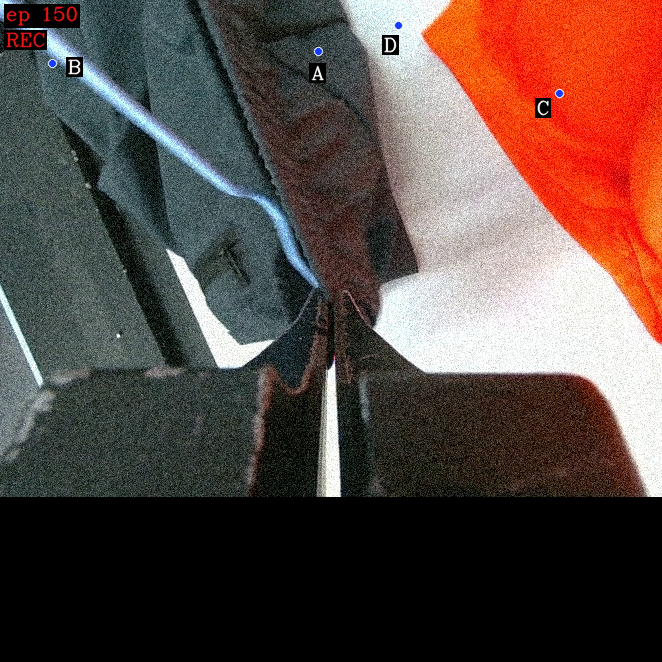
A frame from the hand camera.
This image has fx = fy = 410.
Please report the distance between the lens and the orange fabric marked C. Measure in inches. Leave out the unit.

9.1

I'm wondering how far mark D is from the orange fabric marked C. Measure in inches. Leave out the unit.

4.9

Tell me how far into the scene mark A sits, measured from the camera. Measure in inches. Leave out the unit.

10.5

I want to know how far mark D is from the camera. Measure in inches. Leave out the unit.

11.3

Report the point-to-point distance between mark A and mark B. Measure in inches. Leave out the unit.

7.6

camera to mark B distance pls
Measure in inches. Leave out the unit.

11.3

